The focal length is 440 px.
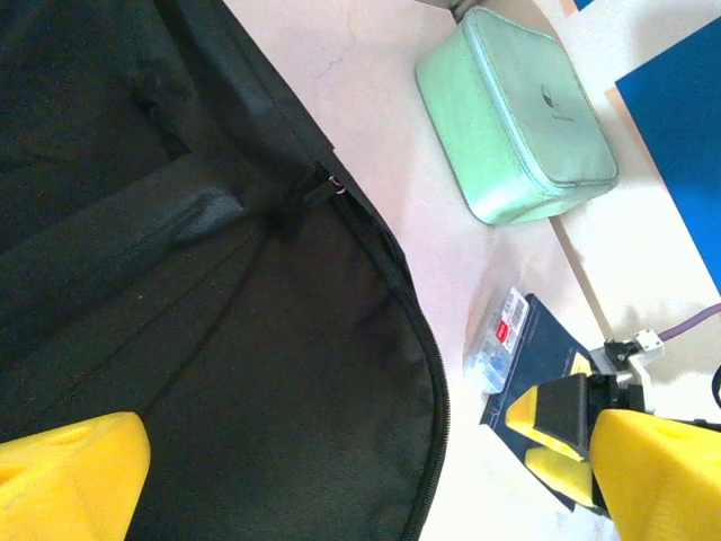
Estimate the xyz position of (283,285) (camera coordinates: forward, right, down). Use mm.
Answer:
(275, -48, 10)

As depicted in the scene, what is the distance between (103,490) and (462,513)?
342mm

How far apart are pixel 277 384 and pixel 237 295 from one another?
5.6 centimetres

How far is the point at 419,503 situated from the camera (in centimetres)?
23.9

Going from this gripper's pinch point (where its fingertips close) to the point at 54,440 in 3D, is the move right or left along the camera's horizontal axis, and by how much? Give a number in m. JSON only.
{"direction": "left", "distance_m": 0.056}

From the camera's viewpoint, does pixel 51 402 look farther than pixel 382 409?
No

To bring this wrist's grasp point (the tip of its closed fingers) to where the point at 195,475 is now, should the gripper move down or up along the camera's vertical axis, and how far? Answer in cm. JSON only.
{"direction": "down", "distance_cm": 6.2}

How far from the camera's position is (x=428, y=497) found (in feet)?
0.791

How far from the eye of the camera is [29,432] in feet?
0.574

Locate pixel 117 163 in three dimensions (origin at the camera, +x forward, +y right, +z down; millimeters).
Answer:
(215, -119, -52)

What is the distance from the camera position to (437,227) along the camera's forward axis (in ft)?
1.513

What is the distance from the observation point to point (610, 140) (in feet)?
2.049

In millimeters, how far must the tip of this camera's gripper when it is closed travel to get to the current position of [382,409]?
185

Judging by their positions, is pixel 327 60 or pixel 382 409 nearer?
pixel 382 409

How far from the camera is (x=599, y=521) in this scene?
462 millimetres

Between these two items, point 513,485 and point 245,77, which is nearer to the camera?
point 245,77

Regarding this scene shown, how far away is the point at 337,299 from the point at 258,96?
0.445 feet

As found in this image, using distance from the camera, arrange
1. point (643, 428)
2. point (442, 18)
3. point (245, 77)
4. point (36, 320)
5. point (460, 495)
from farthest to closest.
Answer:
point (442, 18) > point (460, 495) > point (245, 77) > point (36, 320) > point (643, 428)

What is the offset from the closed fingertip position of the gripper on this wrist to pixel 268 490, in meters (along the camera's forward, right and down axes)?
(0.126, -0.048, 0.076)

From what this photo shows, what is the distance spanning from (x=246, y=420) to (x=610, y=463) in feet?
0.609

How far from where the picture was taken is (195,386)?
22.5 cm

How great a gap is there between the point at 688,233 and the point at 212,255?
621 mm

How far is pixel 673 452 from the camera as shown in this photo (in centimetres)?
7.1

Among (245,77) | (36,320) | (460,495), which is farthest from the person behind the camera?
(460,495)

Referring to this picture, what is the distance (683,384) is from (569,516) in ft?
1.086

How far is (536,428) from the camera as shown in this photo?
325 millimetres

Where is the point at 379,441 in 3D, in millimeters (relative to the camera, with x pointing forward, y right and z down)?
(260, 11, 101)
